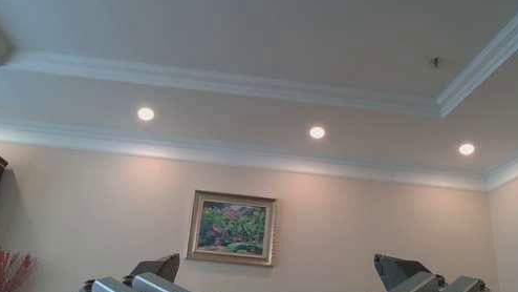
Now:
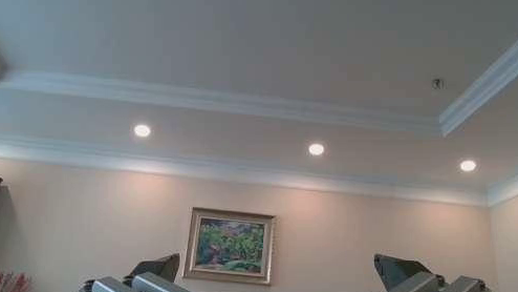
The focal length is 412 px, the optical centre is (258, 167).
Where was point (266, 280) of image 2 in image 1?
[268, 262]
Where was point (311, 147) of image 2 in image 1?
[312, 130]
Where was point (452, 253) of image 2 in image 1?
[451, 236]
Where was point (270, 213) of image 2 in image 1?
[271, 196]
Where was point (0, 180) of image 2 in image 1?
[6, 163]
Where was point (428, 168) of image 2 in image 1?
[427, 152]
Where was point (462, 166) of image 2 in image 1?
[461, 149]
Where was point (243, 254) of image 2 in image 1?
[245, 236]
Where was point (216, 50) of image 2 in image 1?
[219, 30]
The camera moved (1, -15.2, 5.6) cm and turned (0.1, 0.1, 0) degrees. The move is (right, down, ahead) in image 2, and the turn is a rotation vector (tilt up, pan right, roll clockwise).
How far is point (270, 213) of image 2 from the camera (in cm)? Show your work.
Same point in image 1: (271, 196)
Lens distortion: small
Corrected for the turn = (271, 196) rotated by (-0.1, -0.1, 0) degrees = (270, 197)
Shift in y = 197 - 213 = -16 px
Pixels from centre = 197 - 167 = 30 px
Depth = (focal length × move down - pixels from centre × move ahead) / shift = (412 × (-15.2) - 30 × 5.6) / (-16) = (-6262.4 - 168) / (-16) = -6430.4 / (-16) = 401.9 cm
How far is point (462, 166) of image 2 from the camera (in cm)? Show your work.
Same point in image 1: (461, 149)
Lens distortion: small
Corrected for the turn = (461, 149) rotated by (-0.1, -0.1, 0) degrees = (460, 150)
Shift in y = 150 - 166 = -16 px
Pixels from centre = 150 - 167 = -17 px
Depth = (focal length × move down - pixels from centre × move ahead) / shift = (412 × (-15.2) - (-17) × 5.6) / (-16) = (-6262.4 - (-95.2)) / (-16) = -6167.2 / (-16) = 385.4 cm
